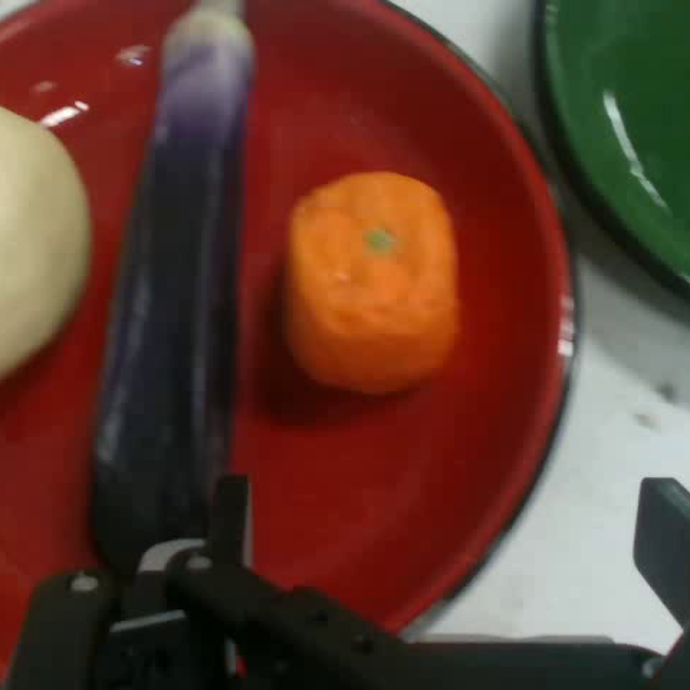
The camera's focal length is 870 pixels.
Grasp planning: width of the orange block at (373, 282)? 4.9 centimetres
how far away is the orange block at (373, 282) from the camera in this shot 23.6 centimetres
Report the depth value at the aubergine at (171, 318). 25.2 centimetres
